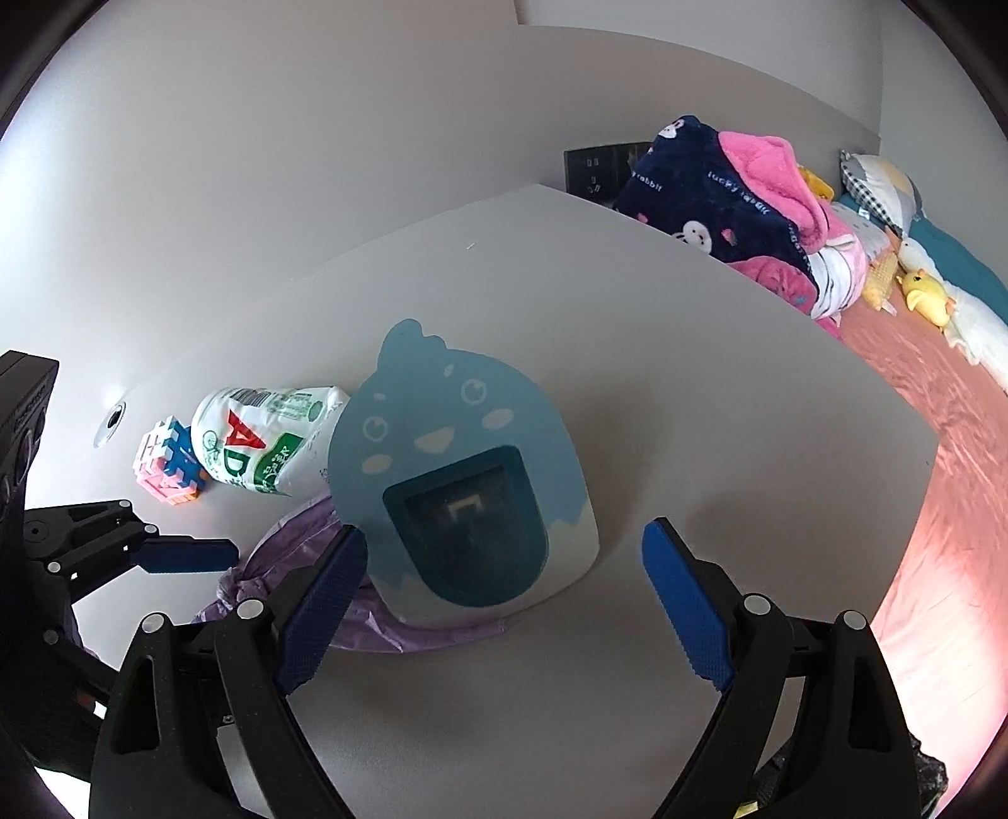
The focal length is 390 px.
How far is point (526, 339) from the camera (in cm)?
22.3
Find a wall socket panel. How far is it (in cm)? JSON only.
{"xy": [593, 171], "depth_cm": 42.5}
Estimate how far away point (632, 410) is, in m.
0.182
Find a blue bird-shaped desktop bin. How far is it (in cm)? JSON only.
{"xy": [460, 479], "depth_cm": 12.1}
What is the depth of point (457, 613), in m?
0.125
